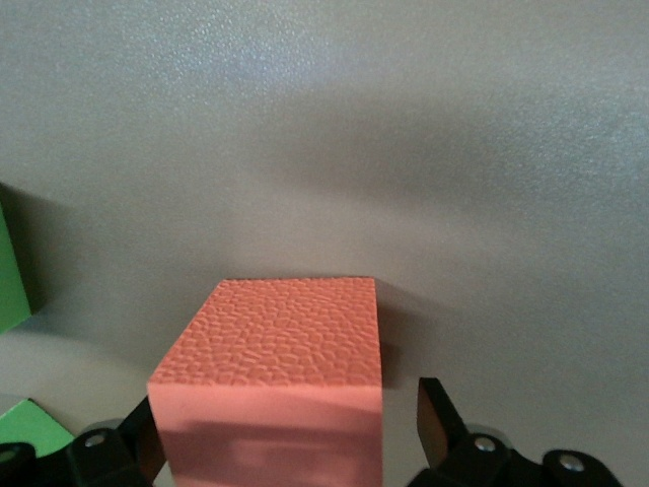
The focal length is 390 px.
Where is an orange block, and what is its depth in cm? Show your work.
Location: (265, 393)
Edge pixels: (149, 382), (380, 382)
Size in pixels = 380 − 149 = 231 px
Real size ≈ 5.9 cm
Distance = focal length × real size ÷ size in pixels = 390 × 5.9 ÷ 231 = 10.0 cm
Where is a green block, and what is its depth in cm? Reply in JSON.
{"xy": [14, 304], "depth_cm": 16.1}
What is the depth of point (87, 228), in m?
0.152
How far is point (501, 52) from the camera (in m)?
0.118
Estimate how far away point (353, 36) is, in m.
0.121
